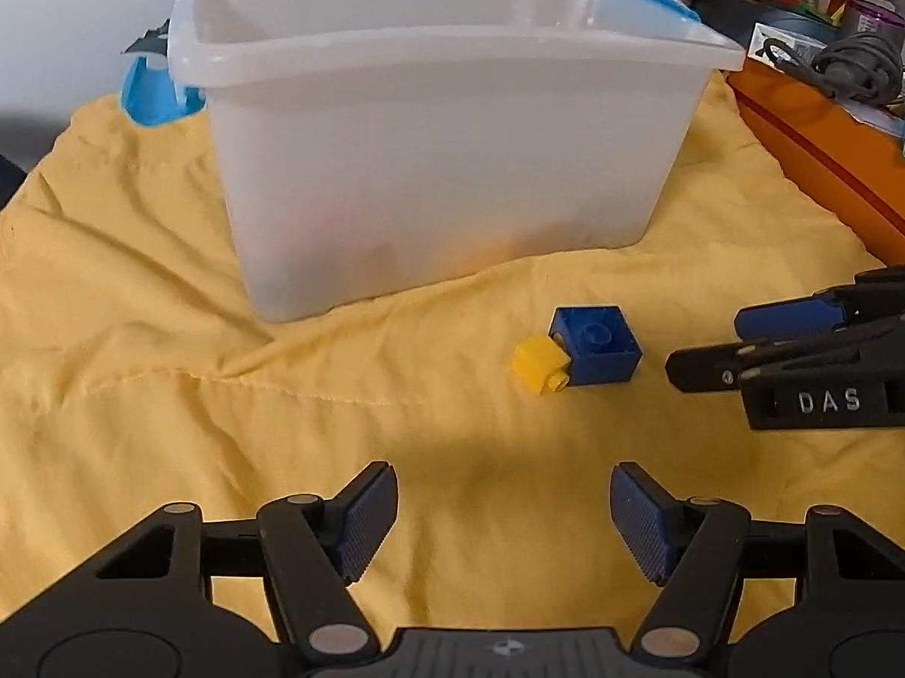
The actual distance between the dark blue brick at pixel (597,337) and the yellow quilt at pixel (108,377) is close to 0.21 m.
